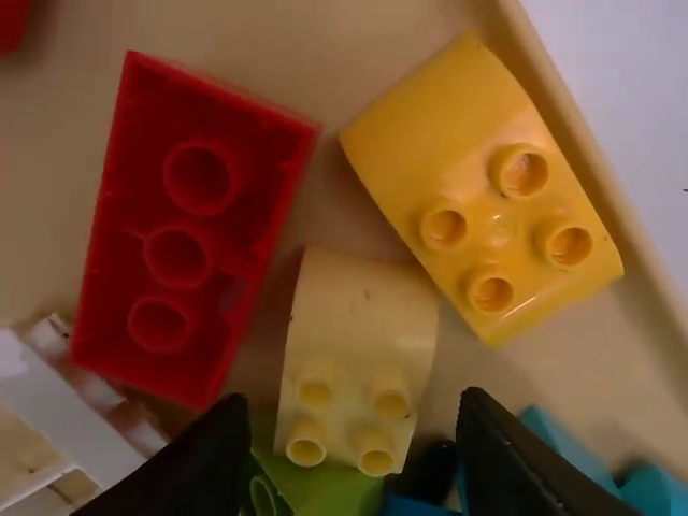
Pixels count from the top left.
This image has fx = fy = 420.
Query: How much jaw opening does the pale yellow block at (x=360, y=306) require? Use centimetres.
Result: About 3.2 cm across.
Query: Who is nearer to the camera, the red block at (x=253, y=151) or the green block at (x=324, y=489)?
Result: The red block, by the look of it.
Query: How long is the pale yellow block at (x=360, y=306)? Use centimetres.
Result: Roughly 5.0 cm at its longest.
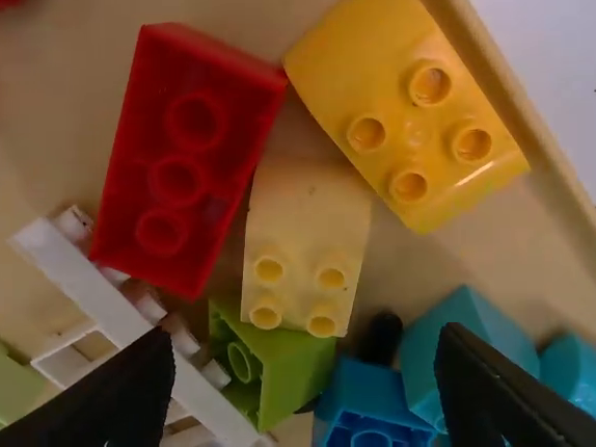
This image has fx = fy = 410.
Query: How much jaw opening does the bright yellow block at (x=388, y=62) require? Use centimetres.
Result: About 3.2 cm across.
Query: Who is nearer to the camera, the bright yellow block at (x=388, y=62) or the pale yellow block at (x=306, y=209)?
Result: The bright yellow block, by the look of it.
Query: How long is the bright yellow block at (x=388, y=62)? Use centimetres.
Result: Roughly 5.8 cm at its longest.
